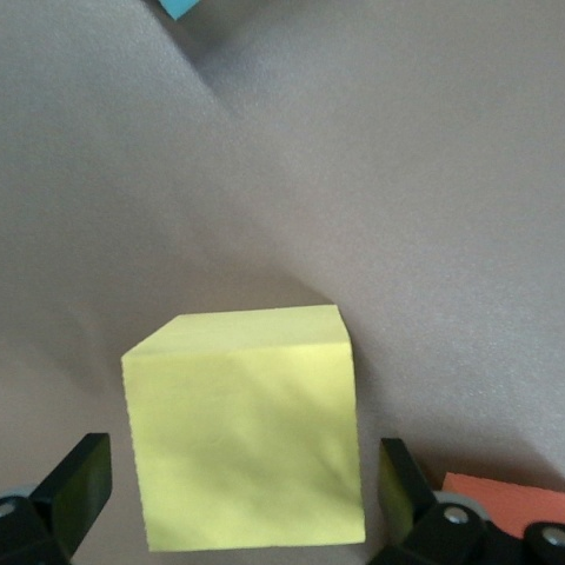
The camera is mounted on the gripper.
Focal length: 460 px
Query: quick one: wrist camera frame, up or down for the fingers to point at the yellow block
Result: For pointing at the yellow block, the required shift in the wrist image is up.
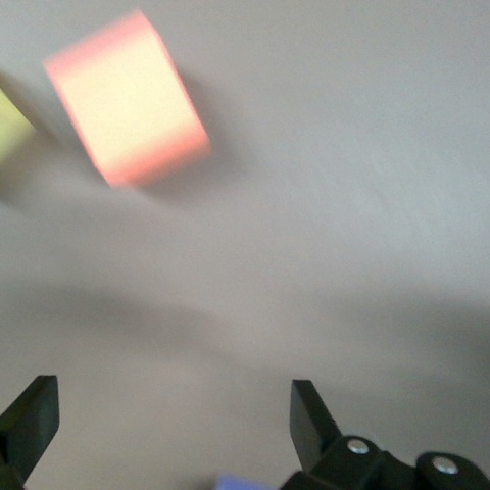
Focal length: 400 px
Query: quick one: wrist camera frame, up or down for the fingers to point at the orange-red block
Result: For pointing at the orange-red block, the required shift in the wrist image is up.
